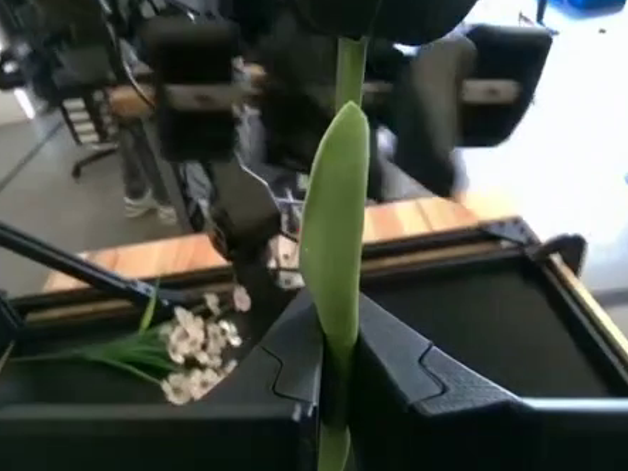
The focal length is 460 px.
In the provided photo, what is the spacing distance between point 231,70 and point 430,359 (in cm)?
16.5

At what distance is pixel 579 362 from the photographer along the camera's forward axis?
1.624ft

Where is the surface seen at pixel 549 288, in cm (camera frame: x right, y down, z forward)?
(28.7, 6.5, 57.4)

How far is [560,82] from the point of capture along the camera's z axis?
3.116 m

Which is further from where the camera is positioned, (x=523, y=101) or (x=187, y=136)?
(x=523, y=101)

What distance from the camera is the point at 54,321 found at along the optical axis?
63.3cm

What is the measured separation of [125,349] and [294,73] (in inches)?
19.05

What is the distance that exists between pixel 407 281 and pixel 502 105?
413 mm

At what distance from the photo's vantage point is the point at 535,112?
283.7cm

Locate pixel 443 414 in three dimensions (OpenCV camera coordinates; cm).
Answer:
(1.5, 2.1, 5.4)

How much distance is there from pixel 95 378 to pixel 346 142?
1.919 feet

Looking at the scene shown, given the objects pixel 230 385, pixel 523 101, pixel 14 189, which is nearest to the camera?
pixel 230 385

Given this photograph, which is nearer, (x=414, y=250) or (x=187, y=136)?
(x=187, y=136)

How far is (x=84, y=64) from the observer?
61.56 inches

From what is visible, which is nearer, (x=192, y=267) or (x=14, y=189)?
(x=192, y=267)

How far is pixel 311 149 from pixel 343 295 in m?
0.128

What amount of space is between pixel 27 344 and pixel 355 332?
686 millimetres

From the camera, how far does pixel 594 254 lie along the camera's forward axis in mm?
1812

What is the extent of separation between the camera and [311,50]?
185 millimetres

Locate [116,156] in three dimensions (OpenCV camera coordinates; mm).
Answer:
(-1328, -531, 3040)

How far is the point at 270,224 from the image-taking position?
0.542 meters

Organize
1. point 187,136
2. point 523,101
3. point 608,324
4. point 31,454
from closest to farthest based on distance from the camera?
point 31,454
point 187,136
point 523,101
point 608,324

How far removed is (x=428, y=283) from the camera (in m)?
0.619
